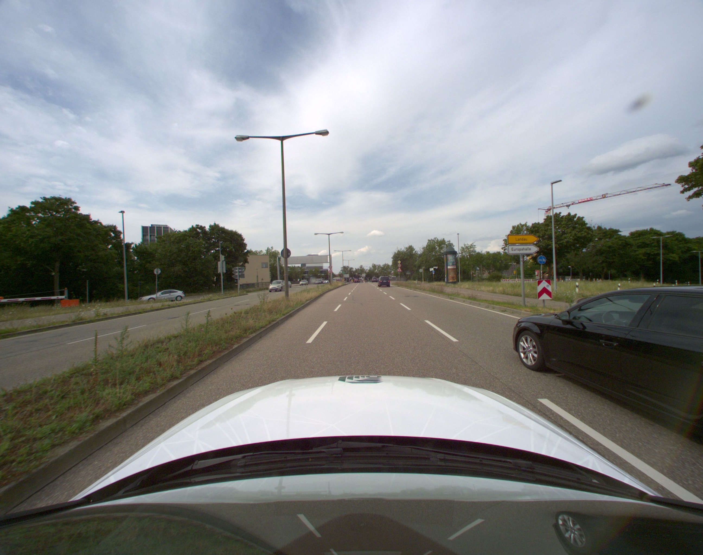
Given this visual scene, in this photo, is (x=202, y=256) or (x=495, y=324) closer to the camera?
(x=495, y=324)

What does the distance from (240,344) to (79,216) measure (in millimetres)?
35541

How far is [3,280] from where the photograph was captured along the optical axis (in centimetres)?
3043

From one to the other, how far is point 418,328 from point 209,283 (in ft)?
147

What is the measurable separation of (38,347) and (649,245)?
111m

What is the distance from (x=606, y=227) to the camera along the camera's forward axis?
62645 mm

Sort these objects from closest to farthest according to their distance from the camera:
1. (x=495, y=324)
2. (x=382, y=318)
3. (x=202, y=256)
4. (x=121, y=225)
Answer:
(x=495, y=324) < (x=382, y=318) < (x=121, y=225) < (x=202, y=256)

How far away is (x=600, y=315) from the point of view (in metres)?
3.06

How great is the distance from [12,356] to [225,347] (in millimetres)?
5908

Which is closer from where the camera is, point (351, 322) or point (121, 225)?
point (351, 322)

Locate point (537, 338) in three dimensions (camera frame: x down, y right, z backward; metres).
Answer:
(0.98, 2.87, -4.16)

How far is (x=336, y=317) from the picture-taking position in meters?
10.2

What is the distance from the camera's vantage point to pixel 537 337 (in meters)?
4.16

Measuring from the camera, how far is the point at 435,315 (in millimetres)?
10140

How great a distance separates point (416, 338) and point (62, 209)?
39.3 metres

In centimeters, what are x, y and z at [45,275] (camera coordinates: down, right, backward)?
(-5, -3633, -3071)

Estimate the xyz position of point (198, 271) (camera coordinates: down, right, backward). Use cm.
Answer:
(-71, -2456, -4096)

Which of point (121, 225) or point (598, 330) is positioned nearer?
point (598, 330)

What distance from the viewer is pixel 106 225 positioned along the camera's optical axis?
43.5 m

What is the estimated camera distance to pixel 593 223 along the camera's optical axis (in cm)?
5493

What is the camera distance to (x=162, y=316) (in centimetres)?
1348

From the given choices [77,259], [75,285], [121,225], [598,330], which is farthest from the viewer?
[75,285]

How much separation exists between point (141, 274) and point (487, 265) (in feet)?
211
